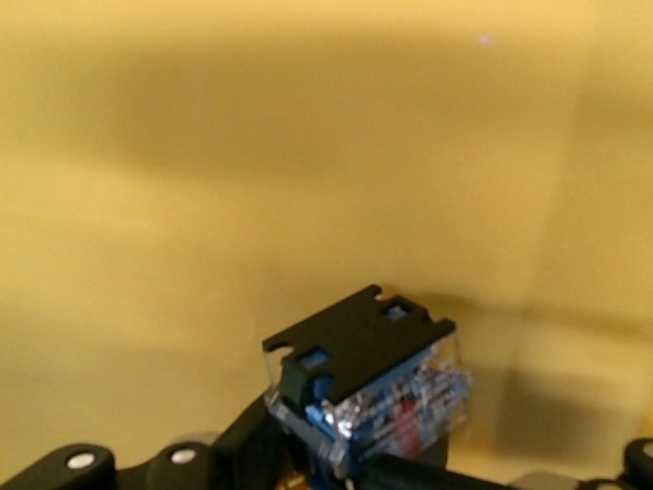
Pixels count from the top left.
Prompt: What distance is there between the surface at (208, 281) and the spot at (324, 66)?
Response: 67 millimeters

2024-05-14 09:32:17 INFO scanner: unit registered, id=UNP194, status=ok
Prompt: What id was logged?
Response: The logged id is UNP194.

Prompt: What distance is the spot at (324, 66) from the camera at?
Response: 128 millimeters

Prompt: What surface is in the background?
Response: The background is a plain yellowish surface with soft shadows.

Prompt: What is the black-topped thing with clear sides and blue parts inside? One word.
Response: Device

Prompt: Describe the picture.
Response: A small device with a black top, clear sides and blue parts inside sits between black gripper arms in front of a plain yellowish surface.

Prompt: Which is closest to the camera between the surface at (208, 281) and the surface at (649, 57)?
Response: The surface at (649, 57)

